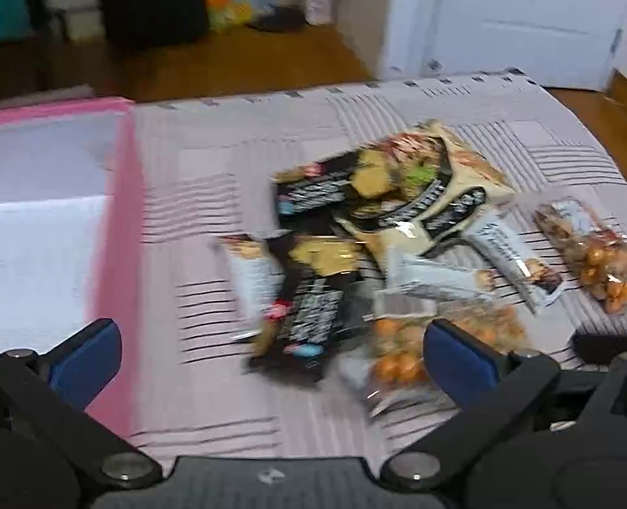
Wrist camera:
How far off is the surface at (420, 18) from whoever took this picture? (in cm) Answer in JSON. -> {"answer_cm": 133.0}
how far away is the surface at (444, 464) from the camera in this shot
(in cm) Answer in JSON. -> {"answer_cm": 6.5}
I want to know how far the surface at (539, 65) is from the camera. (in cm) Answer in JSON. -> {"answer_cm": 152.8}
